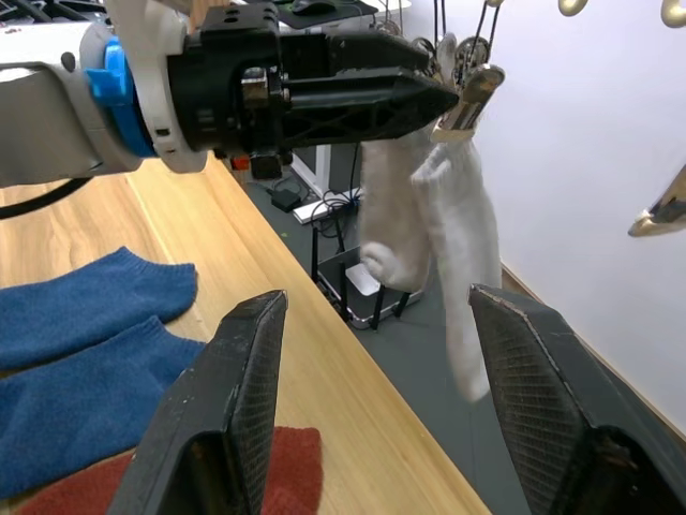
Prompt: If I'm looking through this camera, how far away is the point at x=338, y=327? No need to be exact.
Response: 13 in

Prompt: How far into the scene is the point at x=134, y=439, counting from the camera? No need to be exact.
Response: 10 in

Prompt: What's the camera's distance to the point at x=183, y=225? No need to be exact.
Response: 17 in

